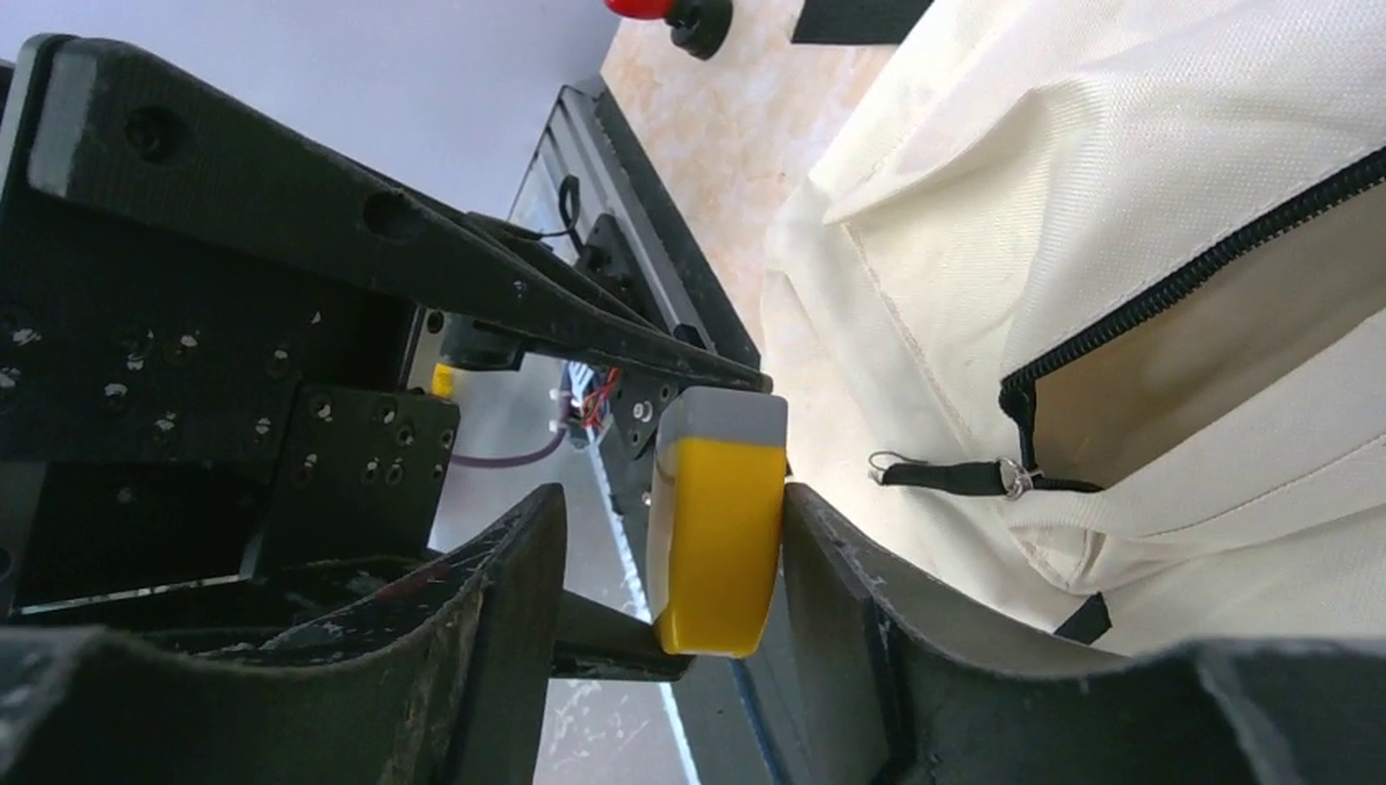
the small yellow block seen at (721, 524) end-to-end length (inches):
2
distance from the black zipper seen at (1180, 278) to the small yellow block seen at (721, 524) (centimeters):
11
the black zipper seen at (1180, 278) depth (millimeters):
149
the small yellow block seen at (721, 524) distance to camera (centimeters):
13
